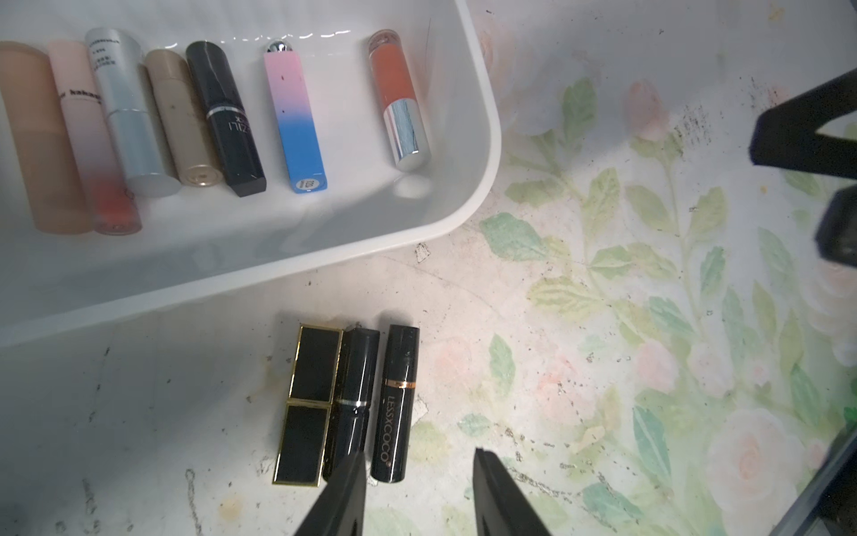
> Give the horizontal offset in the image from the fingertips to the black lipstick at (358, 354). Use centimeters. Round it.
left 3 centimetres
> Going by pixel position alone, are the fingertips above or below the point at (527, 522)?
above
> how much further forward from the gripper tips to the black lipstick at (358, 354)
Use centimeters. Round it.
roughly 7 centimetres
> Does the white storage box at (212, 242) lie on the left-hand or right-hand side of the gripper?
left
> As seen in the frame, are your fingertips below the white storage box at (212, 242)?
yes
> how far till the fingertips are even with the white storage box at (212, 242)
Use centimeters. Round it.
roughly 10 centimetres
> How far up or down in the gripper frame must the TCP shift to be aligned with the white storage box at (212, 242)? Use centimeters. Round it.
up 3 centimetres
